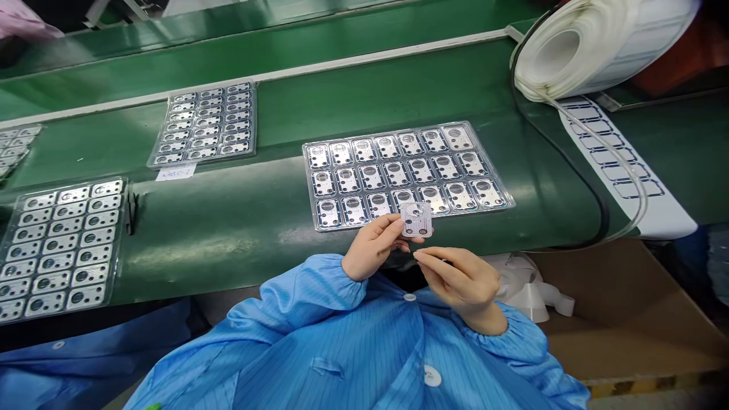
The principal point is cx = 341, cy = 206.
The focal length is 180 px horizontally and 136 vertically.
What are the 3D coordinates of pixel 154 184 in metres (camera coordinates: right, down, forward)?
(-0.385, -0.060, 0.374)

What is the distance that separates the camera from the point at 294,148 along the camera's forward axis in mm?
374

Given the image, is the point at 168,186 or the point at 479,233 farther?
the point at 168,186

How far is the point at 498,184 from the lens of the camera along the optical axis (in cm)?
30.3

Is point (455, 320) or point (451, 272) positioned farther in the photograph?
point (455, 320)

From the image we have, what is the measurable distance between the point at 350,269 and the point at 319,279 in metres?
0.045

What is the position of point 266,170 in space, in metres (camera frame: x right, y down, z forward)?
(-0.149, -0.095, 0.361)

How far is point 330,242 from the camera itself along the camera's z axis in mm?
303

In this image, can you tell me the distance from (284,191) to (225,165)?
0.158m

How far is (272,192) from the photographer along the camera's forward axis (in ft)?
1.116

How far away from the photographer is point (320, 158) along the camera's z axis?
1.141 ft

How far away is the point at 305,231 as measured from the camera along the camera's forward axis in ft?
1.028

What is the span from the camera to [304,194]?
0.336 metres

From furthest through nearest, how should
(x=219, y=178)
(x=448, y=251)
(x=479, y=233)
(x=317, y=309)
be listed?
(x=219, y=178)
(x=479, y=233)
(x=317, y=309)
(x=448, y=251)

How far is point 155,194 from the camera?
0.366m

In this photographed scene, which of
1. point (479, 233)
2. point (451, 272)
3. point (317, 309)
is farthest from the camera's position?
point (479, 233)

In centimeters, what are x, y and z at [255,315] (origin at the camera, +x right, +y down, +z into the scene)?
(-11.6, 19.7, 24.7)

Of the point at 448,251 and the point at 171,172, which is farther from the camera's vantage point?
the point at 171,172

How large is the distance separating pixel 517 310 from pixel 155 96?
946 mm

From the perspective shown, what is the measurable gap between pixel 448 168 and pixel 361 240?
233 millimetres

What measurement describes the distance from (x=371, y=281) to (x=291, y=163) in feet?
1.116

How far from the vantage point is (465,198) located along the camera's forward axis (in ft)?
0.980

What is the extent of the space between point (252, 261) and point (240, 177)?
0.212 metres
